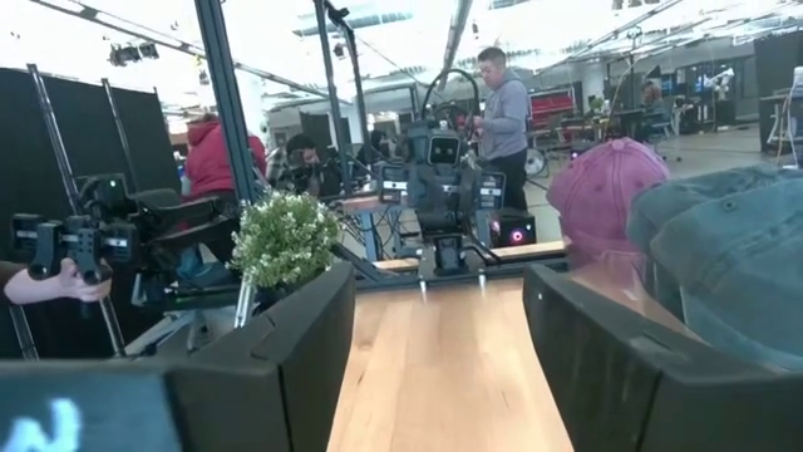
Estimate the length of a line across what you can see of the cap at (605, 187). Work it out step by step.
Real span: about 18.7 cm
Opposite edges: (579, 250), (627, 138)
Span in the image = sqrt((627 - 579)^2 + (250 - 138)^2) = 122 px
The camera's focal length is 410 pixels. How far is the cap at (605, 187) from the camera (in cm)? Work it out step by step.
Depth = focal length * real span / span in the image = 410 * 18.7 / 122 = 62.8 cm
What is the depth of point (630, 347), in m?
0.064
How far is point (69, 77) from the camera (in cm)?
265.1
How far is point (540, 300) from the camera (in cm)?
9.5
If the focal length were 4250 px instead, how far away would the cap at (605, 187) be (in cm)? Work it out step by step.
Depth = focal length * real span / span in the image = 4250 * 18.7 / 122 = 651.4 cm
